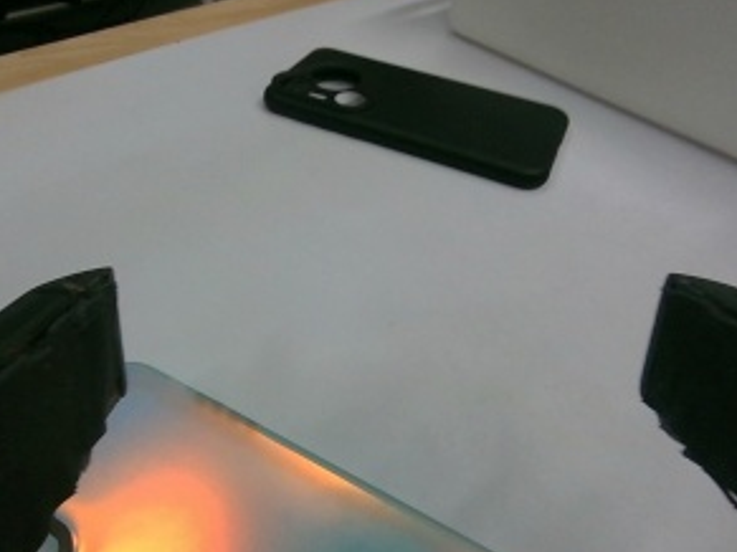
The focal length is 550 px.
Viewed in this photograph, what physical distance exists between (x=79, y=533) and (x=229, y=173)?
17.3cm

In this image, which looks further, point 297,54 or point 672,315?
point 297,54

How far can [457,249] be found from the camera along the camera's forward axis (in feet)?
0.801

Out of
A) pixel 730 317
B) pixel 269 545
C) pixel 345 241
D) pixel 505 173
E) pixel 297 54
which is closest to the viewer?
pixel 730 317

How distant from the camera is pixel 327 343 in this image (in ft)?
0.663

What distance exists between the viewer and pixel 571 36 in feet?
1.110

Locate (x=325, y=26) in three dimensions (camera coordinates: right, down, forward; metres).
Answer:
(-0.032, -0.183, 0.400)

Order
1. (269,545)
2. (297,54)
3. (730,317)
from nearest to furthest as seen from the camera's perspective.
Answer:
1. (730,317)
2. (269,545)
3. (297,54)

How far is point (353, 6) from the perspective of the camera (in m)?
0.434

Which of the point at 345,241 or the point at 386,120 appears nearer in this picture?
the point at 345,241

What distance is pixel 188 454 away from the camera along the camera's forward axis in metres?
0.164

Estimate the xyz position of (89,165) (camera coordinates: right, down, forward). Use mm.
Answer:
(-138, -54, 261)

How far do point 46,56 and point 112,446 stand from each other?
337mm

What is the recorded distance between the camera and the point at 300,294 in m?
0.216

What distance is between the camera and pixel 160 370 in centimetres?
18.5

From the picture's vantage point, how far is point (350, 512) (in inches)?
6.25

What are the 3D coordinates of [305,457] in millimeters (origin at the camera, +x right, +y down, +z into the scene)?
(-20, 55, 166)

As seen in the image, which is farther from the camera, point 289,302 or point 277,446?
point 289,302

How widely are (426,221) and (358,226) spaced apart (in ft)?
0.105

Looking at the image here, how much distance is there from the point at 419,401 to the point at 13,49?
194.4 cm

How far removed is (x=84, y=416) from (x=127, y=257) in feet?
0.524

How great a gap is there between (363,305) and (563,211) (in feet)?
0.387

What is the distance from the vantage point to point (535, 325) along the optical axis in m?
0.218
